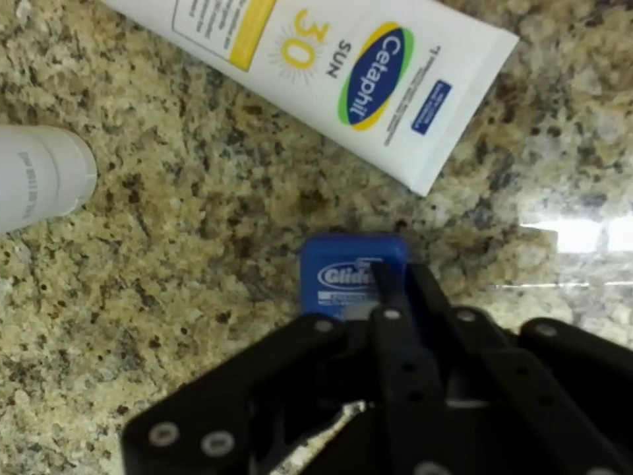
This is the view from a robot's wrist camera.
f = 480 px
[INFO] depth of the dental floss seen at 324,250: 0.170 metres
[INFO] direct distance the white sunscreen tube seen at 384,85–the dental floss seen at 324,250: 0.061 metres
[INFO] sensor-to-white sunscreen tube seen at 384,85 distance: 0.168 metres
